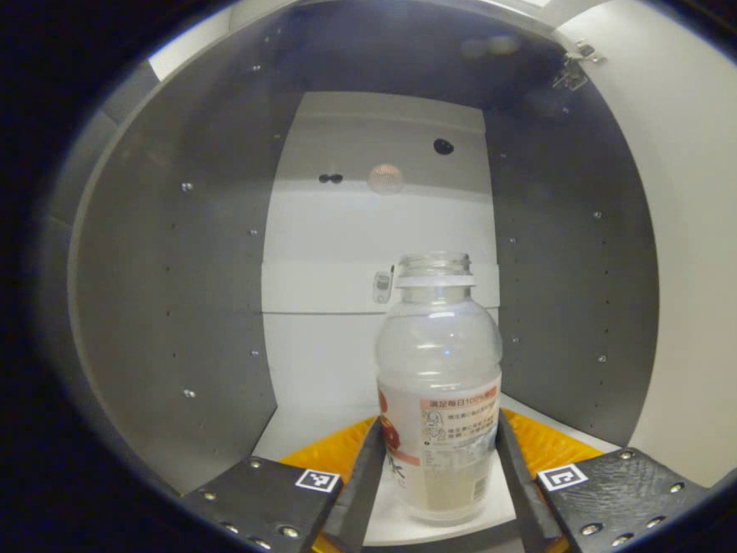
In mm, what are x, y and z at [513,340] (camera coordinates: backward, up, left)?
(-334, -108, -205)

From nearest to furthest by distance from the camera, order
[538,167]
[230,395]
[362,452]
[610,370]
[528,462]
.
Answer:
[528,462]
[362,452]
[610,370]
[230,395]
[538,167]

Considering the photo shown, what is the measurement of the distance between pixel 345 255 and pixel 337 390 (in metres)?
0.216

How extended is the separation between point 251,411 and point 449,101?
654 mm

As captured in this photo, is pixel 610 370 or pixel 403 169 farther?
pixel 403 169

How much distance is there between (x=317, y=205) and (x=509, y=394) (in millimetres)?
432

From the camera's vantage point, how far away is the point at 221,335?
0.224 metres

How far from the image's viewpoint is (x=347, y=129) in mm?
387

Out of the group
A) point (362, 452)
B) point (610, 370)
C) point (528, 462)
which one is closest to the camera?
point (528, 462)

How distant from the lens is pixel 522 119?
11.24 inches

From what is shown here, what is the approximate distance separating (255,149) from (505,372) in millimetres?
496

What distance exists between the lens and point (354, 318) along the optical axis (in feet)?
1.179

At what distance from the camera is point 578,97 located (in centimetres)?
16.4

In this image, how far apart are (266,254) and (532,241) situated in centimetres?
36.0

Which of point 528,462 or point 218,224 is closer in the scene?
point 528,462

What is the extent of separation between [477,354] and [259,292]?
0.309m

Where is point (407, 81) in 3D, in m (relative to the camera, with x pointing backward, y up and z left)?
(-0.359, 0.398, -0.042)

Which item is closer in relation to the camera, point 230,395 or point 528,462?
point 528,462

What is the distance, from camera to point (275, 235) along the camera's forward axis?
0.360 m

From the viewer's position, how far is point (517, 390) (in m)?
0.316

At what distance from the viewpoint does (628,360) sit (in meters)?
0.137

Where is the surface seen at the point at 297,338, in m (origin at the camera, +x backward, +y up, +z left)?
(-0.349, -0.095, 0.100)

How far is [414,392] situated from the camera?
97 millimetres
